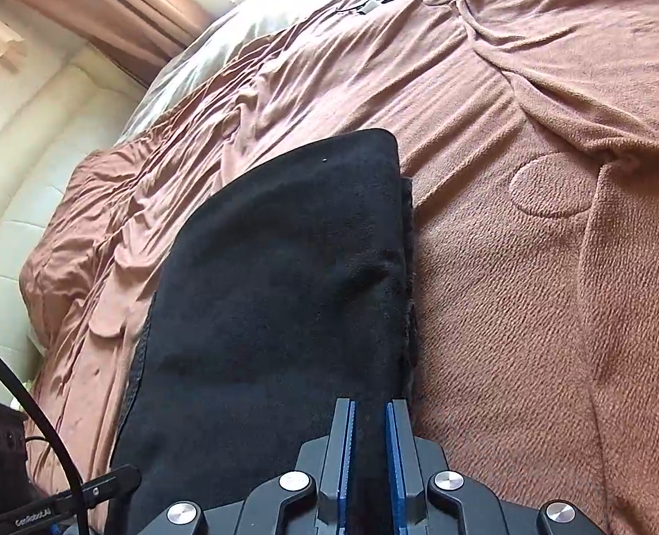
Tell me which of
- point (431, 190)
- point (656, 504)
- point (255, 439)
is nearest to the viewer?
point (656, 504)

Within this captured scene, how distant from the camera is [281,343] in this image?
0.195m

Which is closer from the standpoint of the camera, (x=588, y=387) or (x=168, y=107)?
(x=588, y=387)

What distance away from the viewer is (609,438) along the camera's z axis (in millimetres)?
111

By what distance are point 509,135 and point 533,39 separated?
0.444 feet

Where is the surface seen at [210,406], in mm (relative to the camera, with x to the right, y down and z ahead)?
(-66, 73, 192)

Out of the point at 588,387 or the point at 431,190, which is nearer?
the point at 588,387

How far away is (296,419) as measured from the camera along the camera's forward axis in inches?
6.47

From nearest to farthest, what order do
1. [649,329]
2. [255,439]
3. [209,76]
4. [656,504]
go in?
[656,504] → [649,329] → [255,439] → [209,76]

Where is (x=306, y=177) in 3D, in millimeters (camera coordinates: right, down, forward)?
(-16, -61, 254)

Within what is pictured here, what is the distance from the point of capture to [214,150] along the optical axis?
0.596m

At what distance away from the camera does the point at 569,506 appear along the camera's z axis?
5.8 cm

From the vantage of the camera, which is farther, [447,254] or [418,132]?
[418,132]

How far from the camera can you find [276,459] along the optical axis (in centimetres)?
15.5

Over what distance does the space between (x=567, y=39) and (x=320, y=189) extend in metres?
0.254

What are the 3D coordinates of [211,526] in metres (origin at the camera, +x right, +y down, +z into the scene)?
(-0.027, 0.052, 0.064)

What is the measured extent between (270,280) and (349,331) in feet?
0.210

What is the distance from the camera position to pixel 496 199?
210 millimetres

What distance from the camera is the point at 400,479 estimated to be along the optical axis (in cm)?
7.7

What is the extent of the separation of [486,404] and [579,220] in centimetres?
10.8

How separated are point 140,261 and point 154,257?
2.76 inches

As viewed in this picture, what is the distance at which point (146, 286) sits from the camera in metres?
0.491

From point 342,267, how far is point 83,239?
3.016ft
